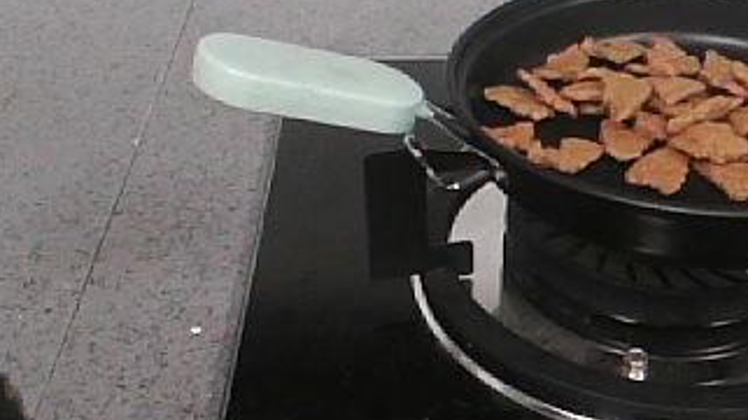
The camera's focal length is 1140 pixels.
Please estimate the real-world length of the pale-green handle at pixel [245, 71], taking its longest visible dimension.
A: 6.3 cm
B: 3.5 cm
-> A
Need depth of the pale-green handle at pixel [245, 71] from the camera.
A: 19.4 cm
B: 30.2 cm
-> B
